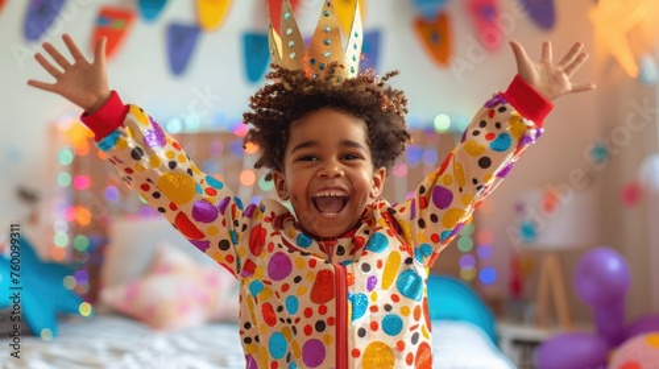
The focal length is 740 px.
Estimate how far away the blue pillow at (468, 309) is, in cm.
291.2
